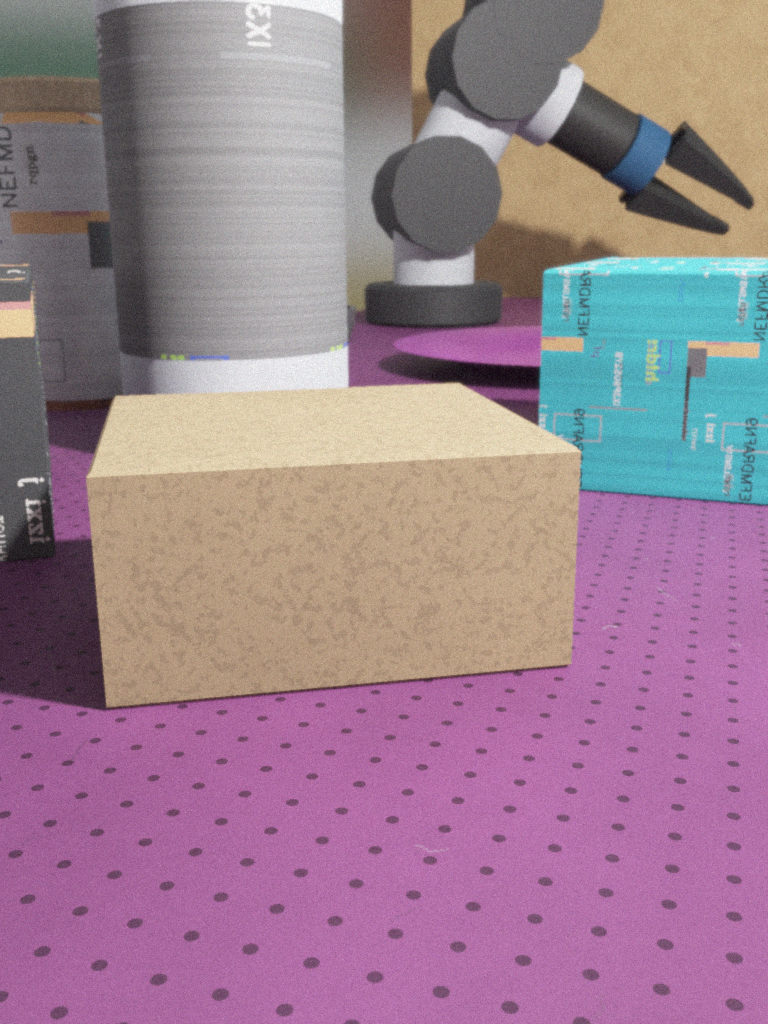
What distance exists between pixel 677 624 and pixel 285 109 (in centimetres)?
22.2

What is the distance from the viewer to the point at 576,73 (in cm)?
87.1

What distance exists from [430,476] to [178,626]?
0.175 feet

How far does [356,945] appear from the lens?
0.413 ft

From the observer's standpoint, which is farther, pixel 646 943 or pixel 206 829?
pixel 206 829

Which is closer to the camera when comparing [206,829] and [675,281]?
[206,829]

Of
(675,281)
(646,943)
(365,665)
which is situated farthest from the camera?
(675,281)

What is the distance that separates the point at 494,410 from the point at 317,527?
6.4cm

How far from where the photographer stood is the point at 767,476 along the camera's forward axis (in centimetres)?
31.6

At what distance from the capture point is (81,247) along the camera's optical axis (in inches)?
18.56

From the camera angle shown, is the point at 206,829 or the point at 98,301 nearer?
the point at 206,829

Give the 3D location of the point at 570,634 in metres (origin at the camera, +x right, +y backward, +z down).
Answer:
(0.037, -0.202, 0.024)

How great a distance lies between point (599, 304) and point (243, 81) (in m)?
0.14

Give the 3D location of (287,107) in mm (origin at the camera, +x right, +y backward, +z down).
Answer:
(-32, -345, -136)

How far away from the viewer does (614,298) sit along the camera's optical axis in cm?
31.9

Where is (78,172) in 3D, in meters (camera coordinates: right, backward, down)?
(-0.138, -0.463, -0.154)

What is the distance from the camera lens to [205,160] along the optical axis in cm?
34.1

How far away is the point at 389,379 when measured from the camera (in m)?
0.59

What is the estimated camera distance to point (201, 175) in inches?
13.48

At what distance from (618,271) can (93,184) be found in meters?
0.27

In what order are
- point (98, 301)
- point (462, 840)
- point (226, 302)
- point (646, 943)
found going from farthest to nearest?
point (98, 301), point (226, 302), point (462, 840), point (646, 943)

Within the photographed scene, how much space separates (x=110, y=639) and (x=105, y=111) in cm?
24.4

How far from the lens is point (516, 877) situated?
0.14 meters
